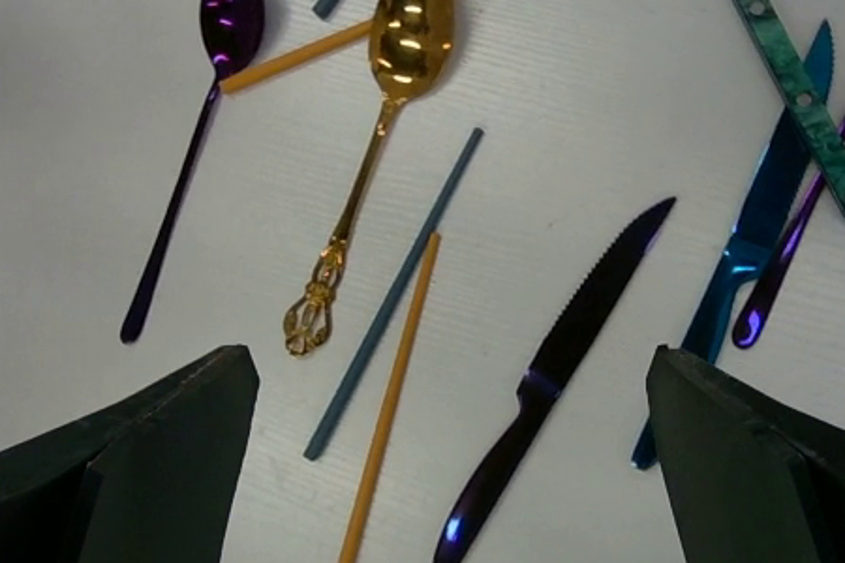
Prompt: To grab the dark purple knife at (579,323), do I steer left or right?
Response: right

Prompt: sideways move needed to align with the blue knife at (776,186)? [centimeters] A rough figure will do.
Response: right by 14 cm

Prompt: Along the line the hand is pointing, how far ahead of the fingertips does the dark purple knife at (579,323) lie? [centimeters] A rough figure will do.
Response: 12 cm

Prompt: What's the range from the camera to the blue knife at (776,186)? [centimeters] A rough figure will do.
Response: 33 cm

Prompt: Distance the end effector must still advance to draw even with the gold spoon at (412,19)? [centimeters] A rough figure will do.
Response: 22 cm

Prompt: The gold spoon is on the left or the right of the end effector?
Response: left

